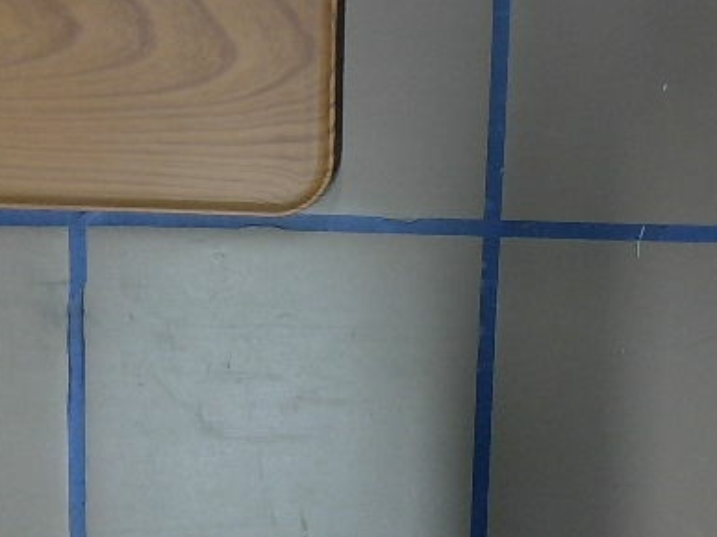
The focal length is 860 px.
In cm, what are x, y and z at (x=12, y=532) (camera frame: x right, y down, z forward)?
(-20.8, 15.9, 52.2)

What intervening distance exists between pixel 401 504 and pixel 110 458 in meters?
0.18

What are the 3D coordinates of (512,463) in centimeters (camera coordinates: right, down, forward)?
(9.2, 11.7, 50.9)

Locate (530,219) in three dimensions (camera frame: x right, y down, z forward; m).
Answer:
(0.100, -0.029, 0.497)

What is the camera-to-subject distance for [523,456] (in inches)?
20.03

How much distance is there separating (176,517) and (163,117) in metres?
0.24

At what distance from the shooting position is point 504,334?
50.3 cm

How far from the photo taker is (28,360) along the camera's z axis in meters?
0.51

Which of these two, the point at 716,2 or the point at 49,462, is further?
the point at 49,462

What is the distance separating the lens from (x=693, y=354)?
0.50 meters

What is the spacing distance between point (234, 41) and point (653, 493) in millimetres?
362

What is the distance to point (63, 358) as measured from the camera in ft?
1.68

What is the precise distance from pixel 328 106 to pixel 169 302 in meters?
0.15

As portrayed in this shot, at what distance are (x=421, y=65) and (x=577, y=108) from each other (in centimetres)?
9.3

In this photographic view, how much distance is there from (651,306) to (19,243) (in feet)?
1.22

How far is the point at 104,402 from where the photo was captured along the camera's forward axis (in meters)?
0.51

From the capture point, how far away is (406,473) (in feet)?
1.68

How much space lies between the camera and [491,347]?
0.50m

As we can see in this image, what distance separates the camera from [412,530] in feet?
1.69
